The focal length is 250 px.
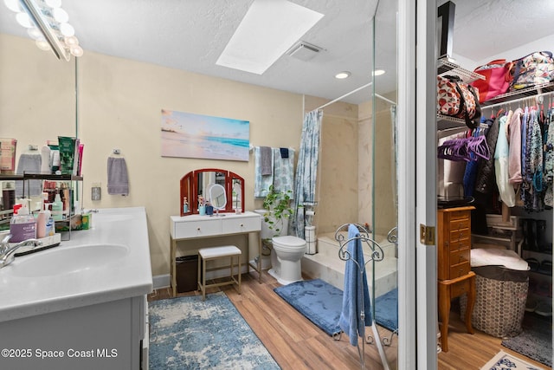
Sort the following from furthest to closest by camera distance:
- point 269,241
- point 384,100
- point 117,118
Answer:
point 269,241 → point 117,118 → point 384,100

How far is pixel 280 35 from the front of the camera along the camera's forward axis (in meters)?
2.26

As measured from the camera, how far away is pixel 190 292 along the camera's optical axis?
2602 millimetres

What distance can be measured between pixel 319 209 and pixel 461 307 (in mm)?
1933

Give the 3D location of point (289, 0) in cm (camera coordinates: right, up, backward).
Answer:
(9, 126, -168)

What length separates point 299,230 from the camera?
127 inches

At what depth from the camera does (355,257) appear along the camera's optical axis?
57.5 inches

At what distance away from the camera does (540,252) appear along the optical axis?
2.05 m

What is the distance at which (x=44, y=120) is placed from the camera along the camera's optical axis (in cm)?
215

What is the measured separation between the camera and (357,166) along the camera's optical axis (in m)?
3.98

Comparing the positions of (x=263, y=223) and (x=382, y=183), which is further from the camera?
(x=263, y=223)

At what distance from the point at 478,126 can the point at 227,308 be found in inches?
100

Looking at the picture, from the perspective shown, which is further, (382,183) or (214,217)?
(214,217)

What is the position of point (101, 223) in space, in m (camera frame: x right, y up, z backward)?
(-1.23, -0.27, -1.73)

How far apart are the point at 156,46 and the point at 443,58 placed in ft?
7.63

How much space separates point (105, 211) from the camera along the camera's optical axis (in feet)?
7.68

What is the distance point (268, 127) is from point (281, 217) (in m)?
1.20

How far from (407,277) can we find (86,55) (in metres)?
3.18

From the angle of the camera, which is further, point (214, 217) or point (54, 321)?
point (214, 217)

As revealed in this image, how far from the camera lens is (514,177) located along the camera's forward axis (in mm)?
1805

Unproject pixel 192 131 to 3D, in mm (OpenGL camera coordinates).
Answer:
(-972, 618, -2830)

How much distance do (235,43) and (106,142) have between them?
5.29 ft

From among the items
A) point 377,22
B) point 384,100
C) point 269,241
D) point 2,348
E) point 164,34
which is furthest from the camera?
point 269,241
